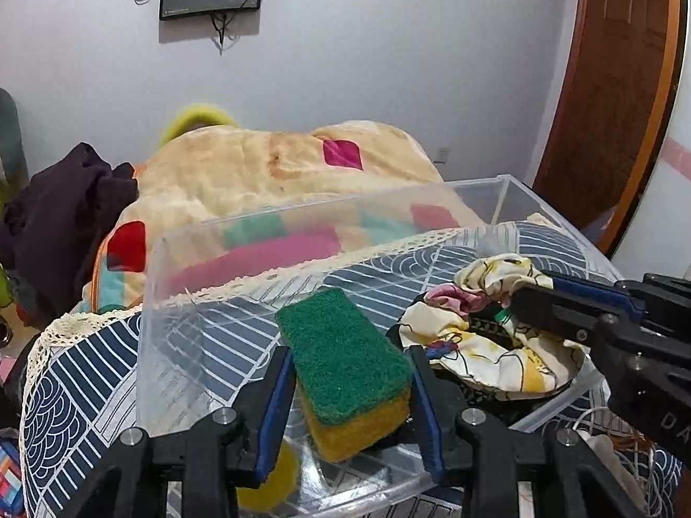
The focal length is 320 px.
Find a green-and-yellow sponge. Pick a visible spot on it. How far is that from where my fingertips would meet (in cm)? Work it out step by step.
Where the fingertips would meet: pixel (351, 358), depth ~ 13.1 cm
Green-and-yellow sponge: pixel (352, 374), depth ~ 10.4 cm
Ahead = object depth - fingertip depth = 10.4 - 13.1 = -2.7 cm
Right of the fingertips ~ 0.1 cm
Down from the fingertips ~ -0.2 cm
Distance = sqrt(ahead**2 + right**2 + down**2) = sqrt((-2.7)**2 + 0.1**2 + (-0.2)**2) = 2.7 cm
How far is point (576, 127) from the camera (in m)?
1.591
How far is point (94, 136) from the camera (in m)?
0.970
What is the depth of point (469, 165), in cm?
187.5
